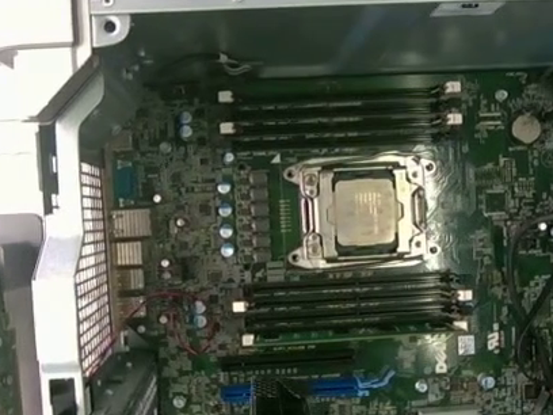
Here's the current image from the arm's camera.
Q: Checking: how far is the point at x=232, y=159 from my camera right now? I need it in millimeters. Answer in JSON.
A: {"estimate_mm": 348}
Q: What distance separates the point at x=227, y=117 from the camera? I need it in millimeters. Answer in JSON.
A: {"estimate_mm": 343}
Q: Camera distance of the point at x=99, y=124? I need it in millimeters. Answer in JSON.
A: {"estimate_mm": 259}
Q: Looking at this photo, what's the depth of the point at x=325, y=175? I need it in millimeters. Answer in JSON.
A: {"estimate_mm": 354}
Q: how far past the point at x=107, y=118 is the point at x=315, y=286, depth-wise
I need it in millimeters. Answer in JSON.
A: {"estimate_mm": 91}
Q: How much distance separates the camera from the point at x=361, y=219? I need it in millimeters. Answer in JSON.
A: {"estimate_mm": 354}
